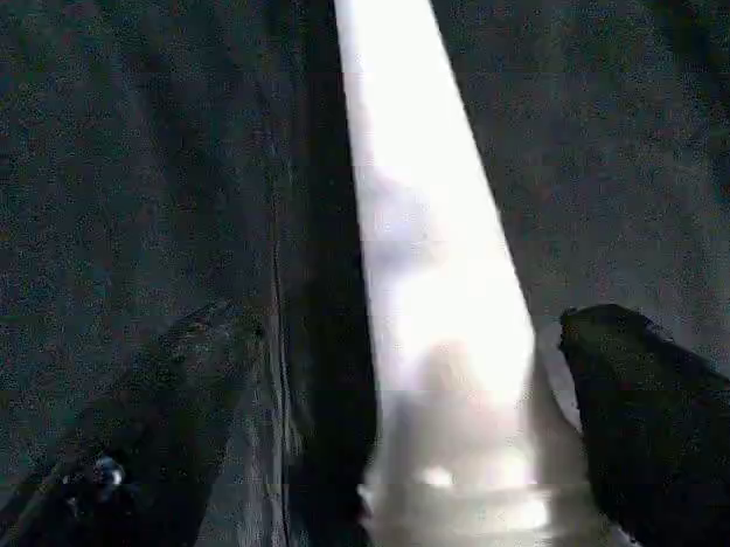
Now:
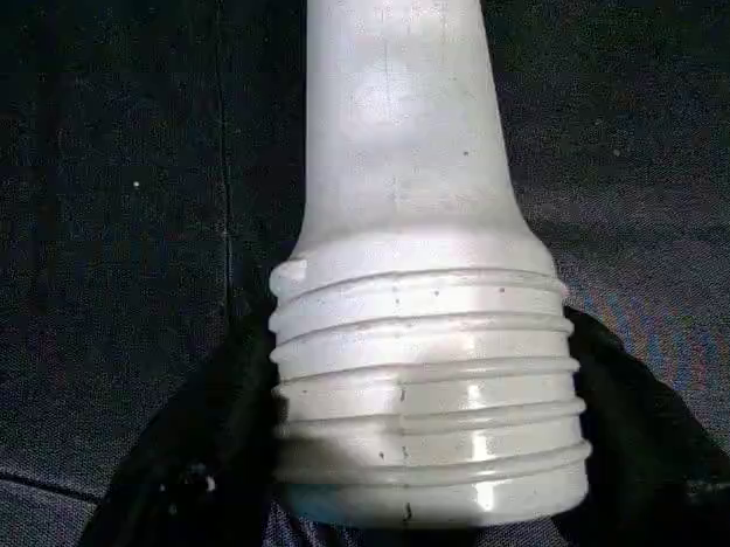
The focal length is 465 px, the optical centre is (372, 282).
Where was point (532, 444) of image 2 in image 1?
out of view
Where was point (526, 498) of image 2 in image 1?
out of view
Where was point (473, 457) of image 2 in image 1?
out of view
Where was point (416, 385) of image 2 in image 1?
out of view
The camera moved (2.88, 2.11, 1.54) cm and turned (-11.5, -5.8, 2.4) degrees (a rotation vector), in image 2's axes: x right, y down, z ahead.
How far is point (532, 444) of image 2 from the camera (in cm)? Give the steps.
Same point in image 1: out of view, so can't triangulate
Depth by eye ≈ 6.9 cm
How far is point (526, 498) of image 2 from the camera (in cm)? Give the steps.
Same point in image 1: out of view, so can't triangulate
Depth by eye ≈ 6.8 cm
